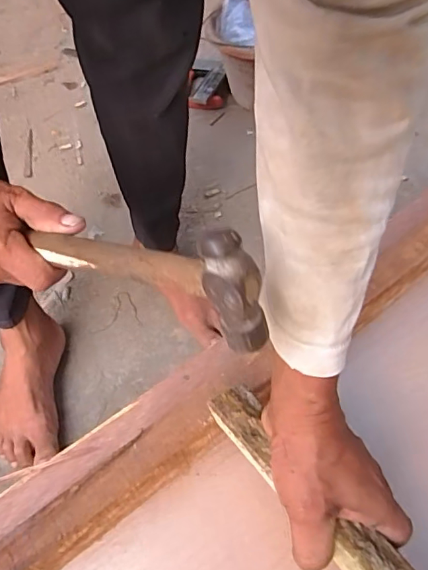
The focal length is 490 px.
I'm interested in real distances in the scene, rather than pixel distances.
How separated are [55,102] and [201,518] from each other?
101.6 cm

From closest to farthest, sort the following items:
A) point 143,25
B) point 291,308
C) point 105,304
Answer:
point 291,308 < point 143,25 < point 105,304

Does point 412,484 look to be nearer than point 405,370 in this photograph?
Yes

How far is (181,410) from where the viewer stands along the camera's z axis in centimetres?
44.8

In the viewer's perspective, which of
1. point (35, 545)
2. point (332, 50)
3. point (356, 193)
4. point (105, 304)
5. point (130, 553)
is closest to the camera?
point (332, 50)

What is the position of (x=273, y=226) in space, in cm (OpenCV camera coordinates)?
(3.6, -3.6, 30.3)

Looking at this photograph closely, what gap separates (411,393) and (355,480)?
0.193 metres

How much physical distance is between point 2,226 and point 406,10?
28.7cm

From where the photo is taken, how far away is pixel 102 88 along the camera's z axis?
556mm

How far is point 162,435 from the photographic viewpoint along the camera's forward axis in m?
0.433

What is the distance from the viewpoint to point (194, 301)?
0.756m

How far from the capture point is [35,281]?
364 millimetres

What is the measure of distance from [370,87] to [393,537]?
30.3cm

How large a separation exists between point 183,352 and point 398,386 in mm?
344

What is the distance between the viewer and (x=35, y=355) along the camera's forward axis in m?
0.670

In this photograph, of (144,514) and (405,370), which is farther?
(405,370)

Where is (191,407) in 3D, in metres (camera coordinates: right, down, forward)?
(-0.021, 0.112, 0.445)

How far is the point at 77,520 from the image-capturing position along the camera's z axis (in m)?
0.390

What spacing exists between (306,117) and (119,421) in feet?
1.228

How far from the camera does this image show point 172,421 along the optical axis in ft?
1.453

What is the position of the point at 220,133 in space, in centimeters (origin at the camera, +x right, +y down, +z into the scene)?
(1.4, -32.1, 105.6)

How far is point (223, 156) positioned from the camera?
1.028 m
